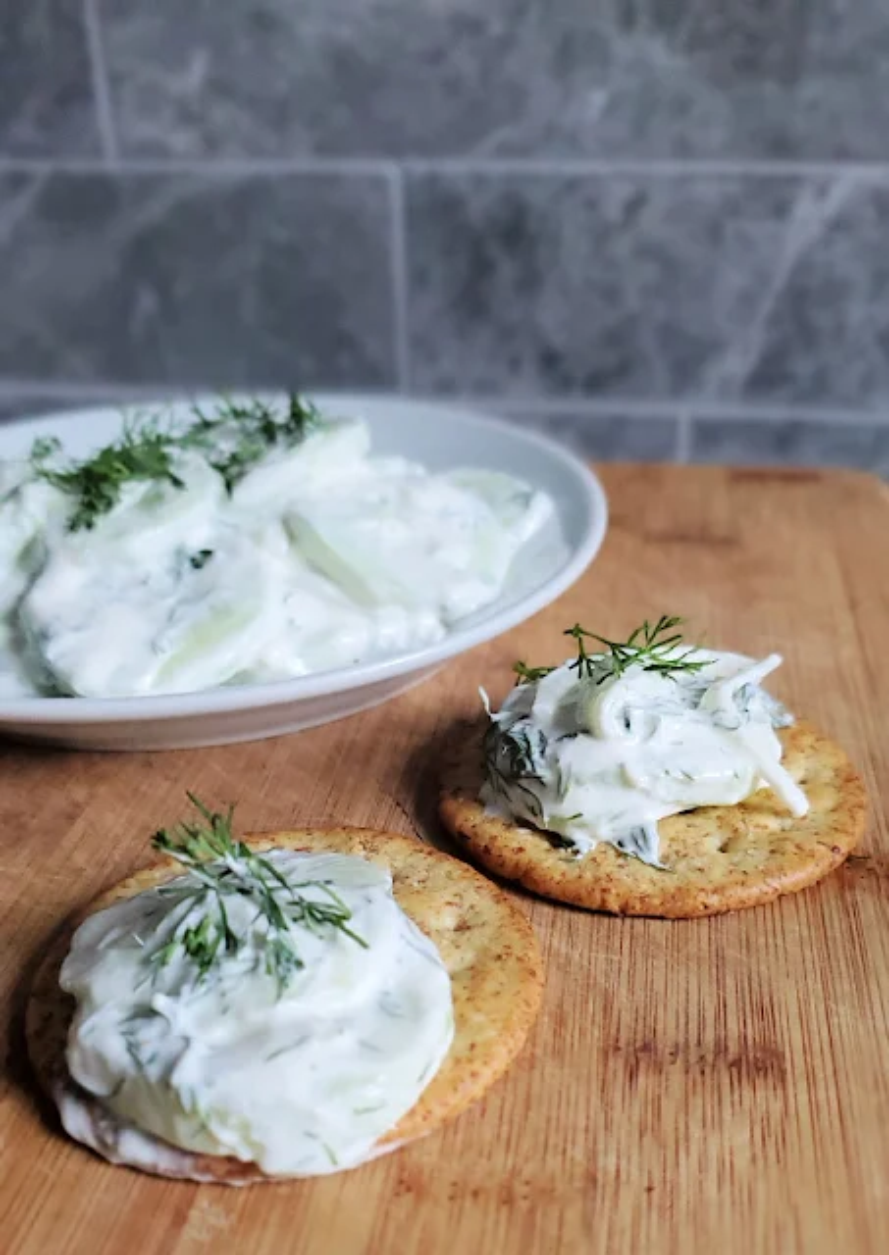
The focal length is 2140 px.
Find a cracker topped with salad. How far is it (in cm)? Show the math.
Location: (652, 781)
Opposite edges: (452, 765), (864, 801)
Span in the image = √((864 − 452)² + (801 − 765)²) = 414 px
True span ≈ 6.3 cm
Depth = focal length × true span / span in the image = 2140 × 6.3 / 414 = 32.6 cm
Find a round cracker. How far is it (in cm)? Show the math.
Location: (430, 903)
Opposite edges: (38, 1071), (536, 942)
Span in the image = √((536 − 38)² + (1071 − 942)²) = 514 px
True span ≈ 7.2 cm
Depth = focal length × true span / span in the image = 2140 × 7.2 / 514 = 30.0 cm
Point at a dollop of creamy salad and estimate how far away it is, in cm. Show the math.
Location: (258, 1006)
Opposite edges: (61, 979), (450, 1030)
Span in the image = √((450 − 61)² + (1030 − 979)²) = 392 px
True span ≈ 5.1 cm
Depth = focal length × true span / span in the image = 2140 × 5.1 / 392 = 27.8 cm
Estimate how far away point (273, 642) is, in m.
0.35
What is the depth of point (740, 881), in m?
0.32
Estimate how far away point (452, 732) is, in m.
0.37
